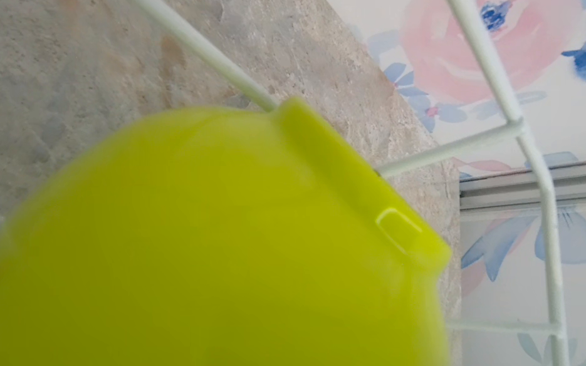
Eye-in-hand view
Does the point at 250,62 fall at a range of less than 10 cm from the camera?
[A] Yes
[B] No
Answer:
[B] No
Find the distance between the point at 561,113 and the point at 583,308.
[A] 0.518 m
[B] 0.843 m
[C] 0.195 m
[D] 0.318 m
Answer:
[C] 0.195 m
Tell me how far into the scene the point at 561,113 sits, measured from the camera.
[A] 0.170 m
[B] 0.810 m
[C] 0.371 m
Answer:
[C] 0.371 m
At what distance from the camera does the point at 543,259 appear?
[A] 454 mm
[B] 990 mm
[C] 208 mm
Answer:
[A] 454 mm
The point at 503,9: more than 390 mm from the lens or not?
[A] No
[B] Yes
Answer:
[A] No
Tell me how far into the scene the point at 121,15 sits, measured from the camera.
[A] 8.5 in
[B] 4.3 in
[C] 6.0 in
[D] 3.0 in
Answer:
[C] 6.0 in
